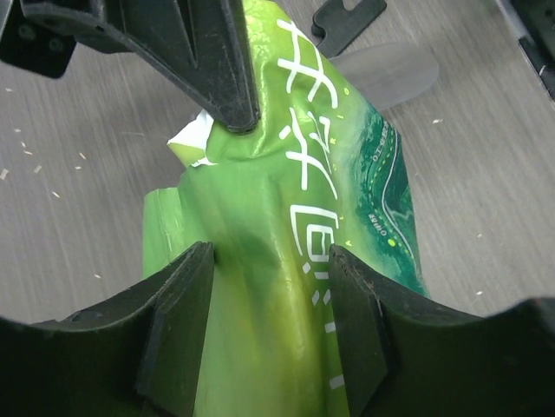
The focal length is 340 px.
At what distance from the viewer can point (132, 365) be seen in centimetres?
6.2

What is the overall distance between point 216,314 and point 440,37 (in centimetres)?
33.9

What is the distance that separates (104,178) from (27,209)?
10.0 cm

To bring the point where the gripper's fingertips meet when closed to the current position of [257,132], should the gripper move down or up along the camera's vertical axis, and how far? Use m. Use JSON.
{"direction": "up", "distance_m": 0.052}

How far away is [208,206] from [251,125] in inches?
1.53

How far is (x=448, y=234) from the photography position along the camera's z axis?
303 millimetres

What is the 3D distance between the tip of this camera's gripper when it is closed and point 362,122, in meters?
0.10

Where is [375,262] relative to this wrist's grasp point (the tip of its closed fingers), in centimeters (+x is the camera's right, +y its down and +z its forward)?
(5.6, 1.0, 3.4)

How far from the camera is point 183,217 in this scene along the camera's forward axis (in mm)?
149

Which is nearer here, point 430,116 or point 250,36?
point 250,36

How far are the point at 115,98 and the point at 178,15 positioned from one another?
0.910ft

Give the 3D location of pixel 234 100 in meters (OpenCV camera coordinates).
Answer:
(-0.018, -0.046, 0.144)

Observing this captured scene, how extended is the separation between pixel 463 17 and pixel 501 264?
237mm

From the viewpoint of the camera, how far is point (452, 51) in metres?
0.33

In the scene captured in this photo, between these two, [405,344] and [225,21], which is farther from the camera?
[225,21]

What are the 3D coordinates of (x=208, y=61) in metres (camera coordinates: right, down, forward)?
(-0.030, -0.063, 0.144)

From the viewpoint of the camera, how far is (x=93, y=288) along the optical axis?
353mm

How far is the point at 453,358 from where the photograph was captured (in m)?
0.05

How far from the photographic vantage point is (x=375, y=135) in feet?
0.66

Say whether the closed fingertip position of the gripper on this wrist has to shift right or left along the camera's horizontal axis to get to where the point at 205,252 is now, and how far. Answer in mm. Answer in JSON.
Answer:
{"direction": "left", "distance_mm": 24}

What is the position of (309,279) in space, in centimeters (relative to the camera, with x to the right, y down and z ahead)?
(1.2, 2.7, 13.3)

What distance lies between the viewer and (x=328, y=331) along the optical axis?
0.438 ft

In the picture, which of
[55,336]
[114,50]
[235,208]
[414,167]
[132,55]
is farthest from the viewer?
[132,55]

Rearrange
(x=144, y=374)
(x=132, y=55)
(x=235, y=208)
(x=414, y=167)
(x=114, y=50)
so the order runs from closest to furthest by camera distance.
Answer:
(x=144, y=374) → (x=235, y=208) → (x=114, y=50) → (x=414, y=167) → (x=132, y=55)

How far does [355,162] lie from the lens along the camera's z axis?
0.20 metres

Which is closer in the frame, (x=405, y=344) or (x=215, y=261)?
(x=405, y=344)

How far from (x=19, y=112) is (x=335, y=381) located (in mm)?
463
